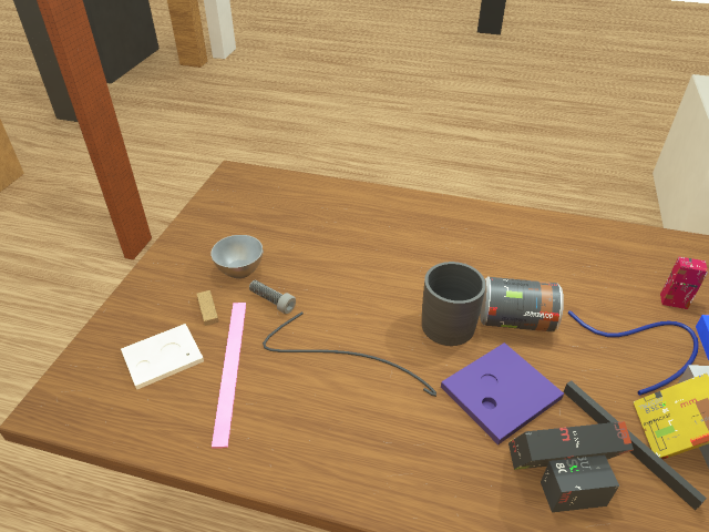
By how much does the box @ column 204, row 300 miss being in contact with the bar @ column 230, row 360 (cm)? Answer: 1.8 cm
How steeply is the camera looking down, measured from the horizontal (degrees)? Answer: 42°
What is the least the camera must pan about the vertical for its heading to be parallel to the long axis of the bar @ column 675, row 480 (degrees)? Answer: 33°
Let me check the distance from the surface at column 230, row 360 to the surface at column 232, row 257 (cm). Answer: 22.2 cm
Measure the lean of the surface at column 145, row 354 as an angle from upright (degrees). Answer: 90°
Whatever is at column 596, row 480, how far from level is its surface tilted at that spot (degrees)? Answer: 0°
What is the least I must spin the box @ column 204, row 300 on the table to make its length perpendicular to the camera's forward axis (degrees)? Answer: 69°
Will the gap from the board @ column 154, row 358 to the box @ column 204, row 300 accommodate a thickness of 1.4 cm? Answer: Yes
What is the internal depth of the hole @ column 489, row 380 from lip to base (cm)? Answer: 0.3 cm
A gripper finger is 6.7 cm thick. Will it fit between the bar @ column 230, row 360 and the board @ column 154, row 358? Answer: No
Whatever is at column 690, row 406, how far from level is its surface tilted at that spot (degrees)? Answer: 43°
